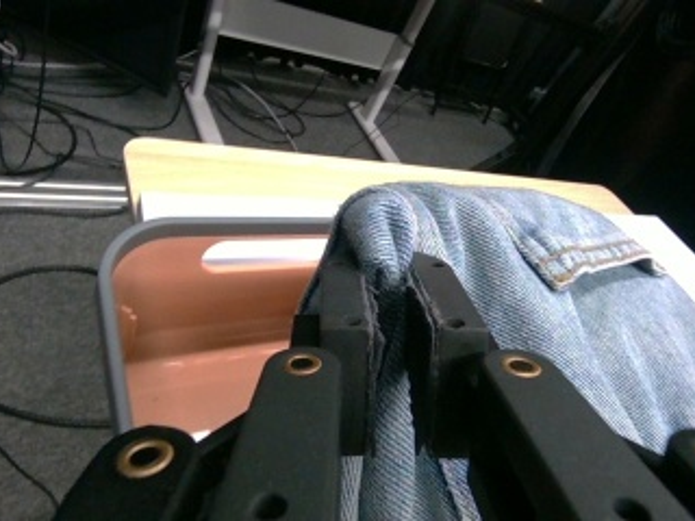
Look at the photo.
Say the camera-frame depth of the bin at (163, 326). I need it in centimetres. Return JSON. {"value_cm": 26.3}
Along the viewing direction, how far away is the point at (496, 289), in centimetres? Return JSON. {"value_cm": 13.0}
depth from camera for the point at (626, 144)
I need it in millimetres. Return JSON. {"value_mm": 1591}
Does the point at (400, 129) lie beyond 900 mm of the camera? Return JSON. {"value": true}
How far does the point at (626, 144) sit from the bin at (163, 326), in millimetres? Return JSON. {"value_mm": 1742}
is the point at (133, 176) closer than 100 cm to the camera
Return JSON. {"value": true}
